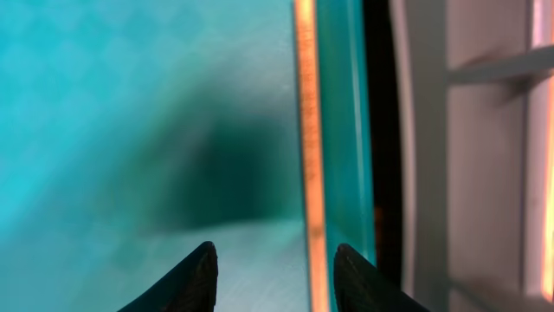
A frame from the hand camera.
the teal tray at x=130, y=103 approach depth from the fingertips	37 millimeters
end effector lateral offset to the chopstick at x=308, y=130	14 millimeters right
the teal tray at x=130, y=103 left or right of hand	left
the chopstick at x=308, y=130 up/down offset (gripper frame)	32 millimeters up
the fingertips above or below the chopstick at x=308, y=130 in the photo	below
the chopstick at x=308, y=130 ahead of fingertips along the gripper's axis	39 millimeters
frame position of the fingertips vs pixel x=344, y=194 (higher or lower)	lower
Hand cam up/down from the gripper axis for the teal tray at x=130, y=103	up
